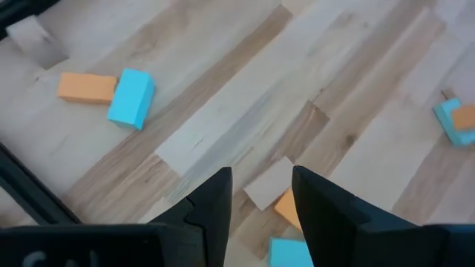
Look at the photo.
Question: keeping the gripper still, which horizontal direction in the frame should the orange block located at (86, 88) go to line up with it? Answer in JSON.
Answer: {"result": "right"}

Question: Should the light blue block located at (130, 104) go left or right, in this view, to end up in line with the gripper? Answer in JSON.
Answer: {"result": "right"}

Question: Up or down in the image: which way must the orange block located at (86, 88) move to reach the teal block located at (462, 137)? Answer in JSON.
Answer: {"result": "down"}

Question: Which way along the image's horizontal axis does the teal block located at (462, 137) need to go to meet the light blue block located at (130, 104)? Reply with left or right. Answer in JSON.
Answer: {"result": "left"}

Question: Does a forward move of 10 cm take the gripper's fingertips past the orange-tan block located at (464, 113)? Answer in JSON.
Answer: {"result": false}

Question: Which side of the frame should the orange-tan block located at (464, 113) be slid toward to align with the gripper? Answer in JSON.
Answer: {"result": "left"}

